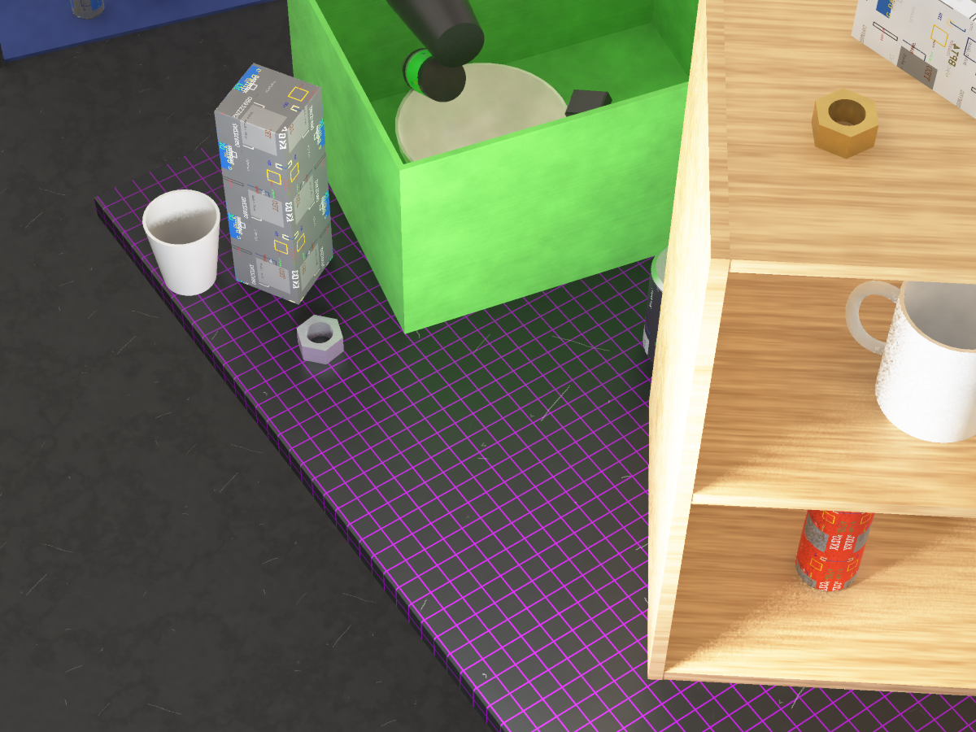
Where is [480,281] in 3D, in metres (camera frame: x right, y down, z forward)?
(-0.007, -0.078, 1.892)

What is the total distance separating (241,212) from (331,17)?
243 millimetres

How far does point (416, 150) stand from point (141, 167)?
1.291m

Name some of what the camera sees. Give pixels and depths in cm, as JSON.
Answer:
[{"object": "bottle", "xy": [433, 76], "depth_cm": 190.6}, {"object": "cup", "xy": [184, 239], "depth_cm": 194.3}]

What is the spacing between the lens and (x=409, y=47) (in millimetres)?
2054

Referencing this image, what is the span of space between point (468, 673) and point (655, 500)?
0.210 metres

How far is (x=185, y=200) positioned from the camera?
191.1 centimetres

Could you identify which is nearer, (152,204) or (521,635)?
(521,635)

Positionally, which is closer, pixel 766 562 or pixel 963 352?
pixel 963 352

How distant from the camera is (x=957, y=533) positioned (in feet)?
5.786

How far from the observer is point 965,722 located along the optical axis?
1665mm

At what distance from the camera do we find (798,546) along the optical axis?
69.04 inches

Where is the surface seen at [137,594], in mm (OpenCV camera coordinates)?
(-467, 305, 2732)

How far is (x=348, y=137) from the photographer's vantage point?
1.880 metres

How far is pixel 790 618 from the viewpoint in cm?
170.9

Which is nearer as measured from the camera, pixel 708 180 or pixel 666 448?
pixel 708 180

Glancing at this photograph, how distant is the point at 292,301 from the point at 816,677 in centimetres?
60.6

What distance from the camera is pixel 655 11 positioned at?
2150 millimetres
